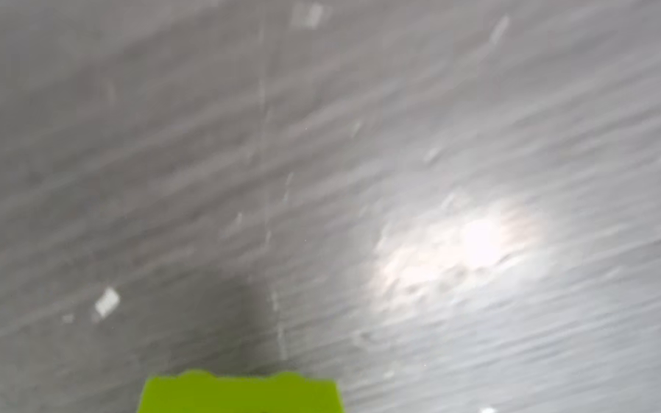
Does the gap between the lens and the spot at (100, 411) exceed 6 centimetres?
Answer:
Yes.
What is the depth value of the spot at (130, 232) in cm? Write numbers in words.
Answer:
Nine centimetres.
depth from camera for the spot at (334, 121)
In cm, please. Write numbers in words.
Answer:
Nine centimetres.
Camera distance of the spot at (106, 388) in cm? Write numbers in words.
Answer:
Ten centimetres.
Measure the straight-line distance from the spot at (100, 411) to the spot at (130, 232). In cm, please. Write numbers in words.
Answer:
Four centimetres.
